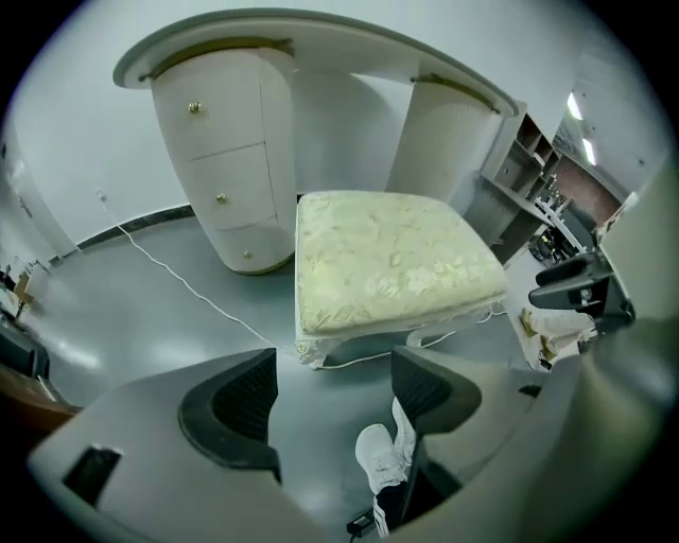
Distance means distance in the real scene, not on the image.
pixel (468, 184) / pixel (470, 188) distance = 2.2 inches
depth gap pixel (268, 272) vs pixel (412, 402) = 19.5 inches
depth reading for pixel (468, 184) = 34.3 inches
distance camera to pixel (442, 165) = 15.6 inches
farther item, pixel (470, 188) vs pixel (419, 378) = Pixel (470, 188)
